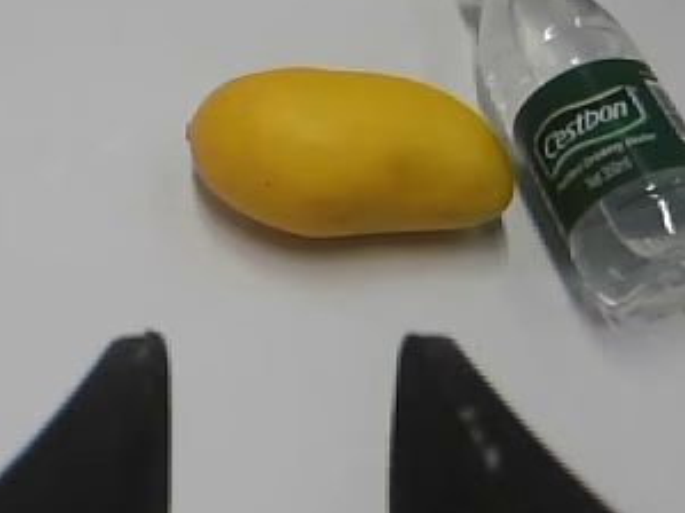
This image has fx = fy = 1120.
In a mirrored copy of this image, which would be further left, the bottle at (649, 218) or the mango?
the bottle
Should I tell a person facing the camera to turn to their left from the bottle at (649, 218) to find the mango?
no
